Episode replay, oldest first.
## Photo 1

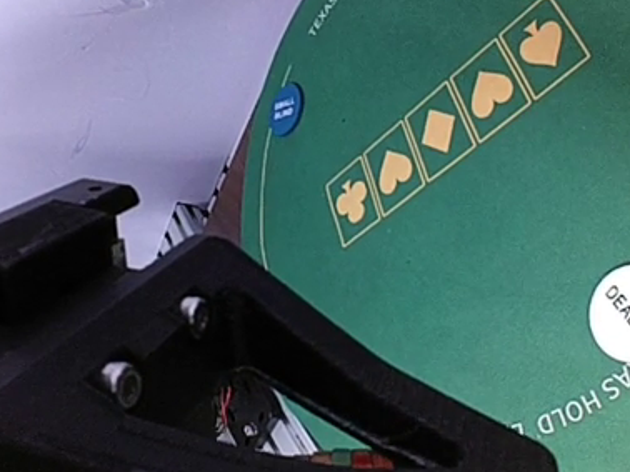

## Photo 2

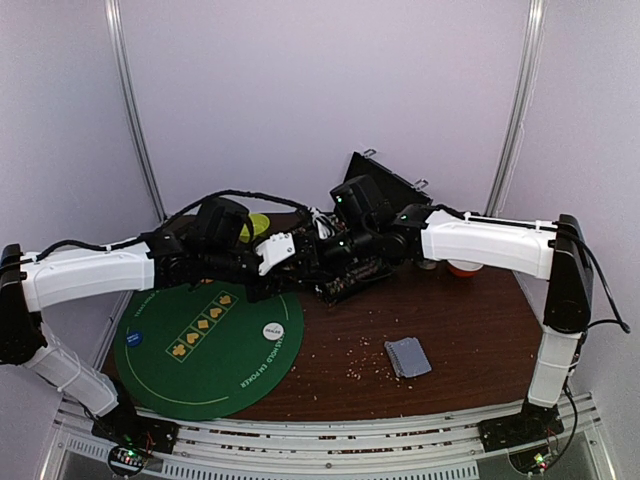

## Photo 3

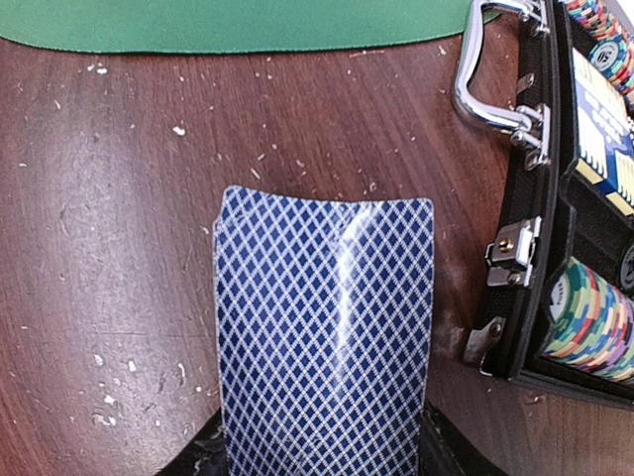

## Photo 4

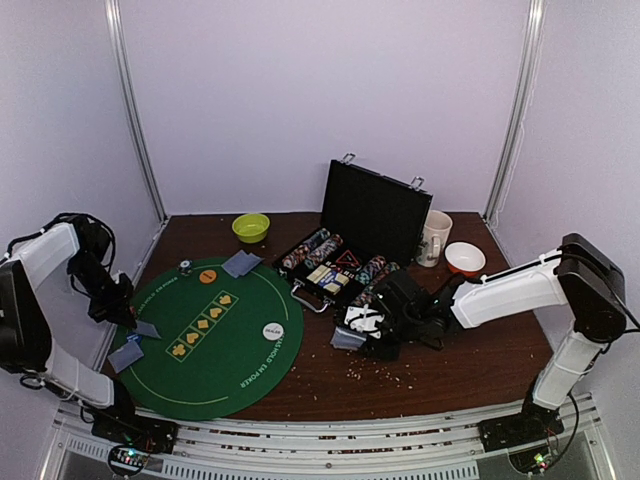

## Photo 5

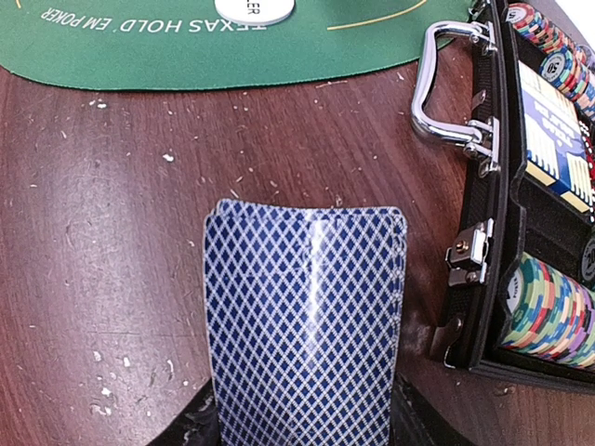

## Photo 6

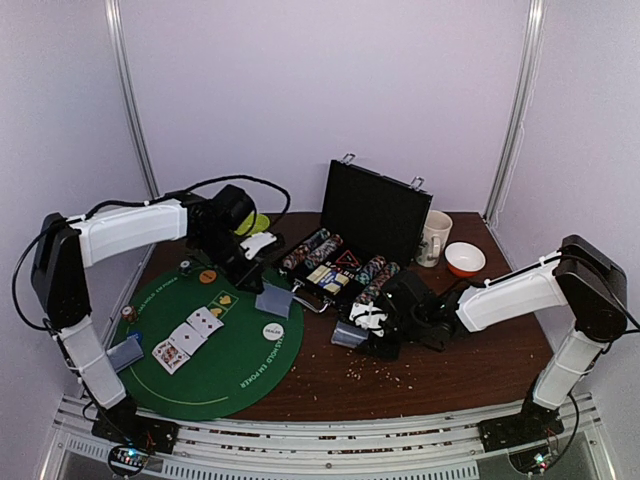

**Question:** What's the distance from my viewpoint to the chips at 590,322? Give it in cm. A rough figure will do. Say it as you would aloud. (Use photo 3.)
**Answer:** nine centimetres

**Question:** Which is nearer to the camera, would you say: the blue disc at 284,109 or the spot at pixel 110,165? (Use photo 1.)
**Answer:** the blue disc at 284,109

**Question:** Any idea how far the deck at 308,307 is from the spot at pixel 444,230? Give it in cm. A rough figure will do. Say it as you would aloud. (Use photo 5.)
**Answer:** nine centimetres

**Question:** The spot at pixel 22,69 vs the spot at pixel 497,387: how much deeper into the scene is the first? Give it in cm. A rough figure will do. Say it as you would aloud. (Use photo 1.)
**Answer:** twenty-one centimetres

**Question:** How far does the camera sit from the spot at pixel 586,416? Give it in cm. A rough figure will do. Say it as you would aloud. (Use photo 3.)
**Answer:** fourteen centimetres

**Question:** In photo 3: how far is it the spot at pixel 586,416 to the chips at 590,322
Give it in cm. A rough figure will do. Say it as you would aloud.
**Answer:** eleven centimetres

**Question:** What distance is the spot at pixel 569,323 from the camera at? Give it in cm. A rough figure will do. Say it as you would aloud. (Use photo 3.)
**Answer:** nine centimetres

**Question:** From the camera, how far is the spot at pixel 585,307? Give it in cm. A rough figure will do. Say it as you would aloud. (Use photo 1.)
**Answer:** twenty-six centimetres

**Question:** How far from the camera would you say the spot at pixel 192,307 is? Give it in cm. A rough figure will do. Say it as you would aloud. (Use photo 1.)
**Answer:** nine centimetres

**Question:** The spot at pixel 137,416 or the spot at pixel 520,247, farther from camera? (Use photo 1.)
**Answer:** the spot at pixel 520,247

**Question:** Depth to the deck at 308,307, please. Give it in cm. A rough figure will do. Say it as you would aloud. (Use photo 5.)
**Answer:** eight centimetres

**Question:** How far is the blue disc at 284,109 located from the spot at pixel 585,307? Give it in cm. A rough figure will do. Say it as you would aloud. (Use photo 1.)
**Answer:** thirty-three centimetres

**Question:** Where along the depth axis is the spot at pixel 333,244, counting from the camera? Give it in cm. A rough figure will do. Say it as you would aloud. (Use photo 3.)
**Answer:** nine centimetres

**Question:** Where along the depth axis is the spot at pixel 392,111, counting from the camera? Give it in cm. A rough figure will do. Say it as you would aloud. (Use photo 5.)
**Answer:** fifteen centimetres

